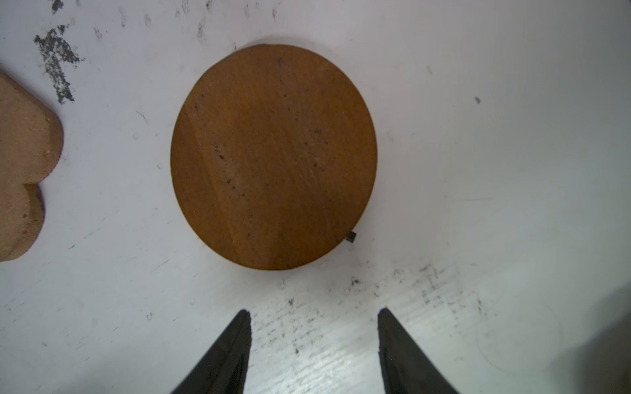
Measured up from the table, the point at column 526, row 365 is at 0 inches.
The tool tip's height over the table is 1 inch.
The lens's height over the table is 5 inches.
